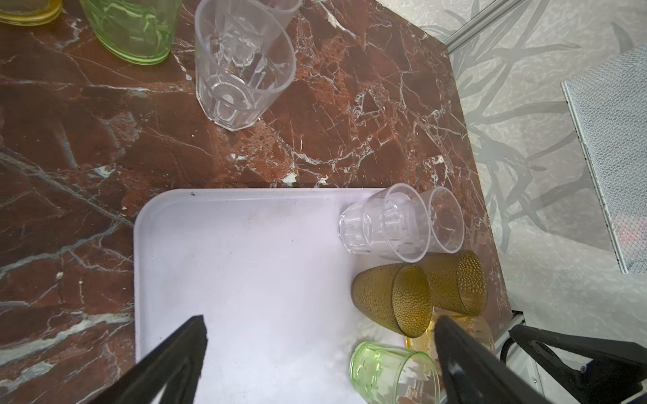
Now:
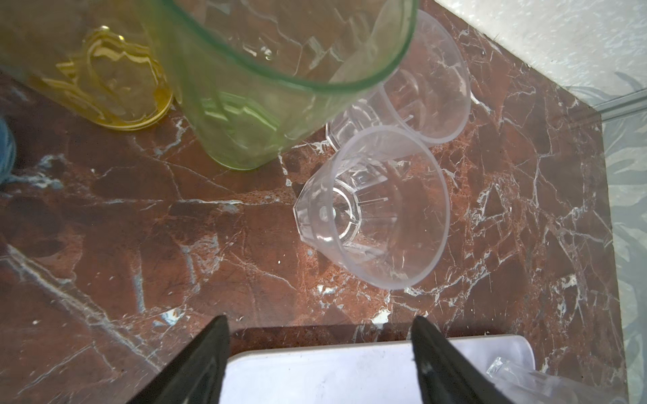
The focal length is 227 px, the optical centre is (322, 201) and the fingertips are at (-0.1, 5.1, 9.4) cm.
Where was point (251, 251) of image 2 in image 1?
[166, 126]
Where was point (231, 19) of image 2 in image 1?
out of view
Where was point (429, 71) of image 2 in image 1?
out of view
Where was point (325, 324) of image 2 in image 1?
[243, 181]
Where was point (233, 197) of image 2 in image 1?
[139, 85]
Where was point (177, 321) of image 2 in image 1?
[110, 175]
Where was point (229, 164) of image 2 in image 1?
[129, 58]
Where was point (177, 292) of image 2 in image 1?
[104, 154]
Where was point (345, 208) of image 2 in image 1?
[242, 99]
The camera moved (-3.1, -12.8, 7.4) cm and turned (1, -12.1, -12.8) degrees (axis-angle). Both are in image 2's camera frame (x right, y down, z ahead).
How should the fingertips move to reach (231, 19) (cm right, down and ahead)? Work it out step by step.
Same point in image 1: out of view, so can't triangulate
Depth by eye ≈ 18.9 cm
Right of the camera ≈ -7.6 cm
Down from the camera ≈ -14.2 cm
From the fingertips = (right, down, depth) − fingertips = (-7.6, -14.2, 18.9) − (-0.1, 5.1, 9.4) = (-7.5, -19.3, 9.5) cm
Between the fingers? no
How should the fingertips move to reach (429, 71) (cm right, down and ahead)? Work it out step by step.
Same point in image 1: out of view, so can't triangulate
Depth by eye ≈ 16.9 cm
Right of the camera ≈ 8.0 cm
Down from the camera ≈ -9.1 cm
From the fingertips = (right, down, depth) − fingertips = (8.0, -9.1, 16.9) − (-0.1, 5.1, 9.4) = (8.1, -14.2, 7.5) cm
Between the fingers? no
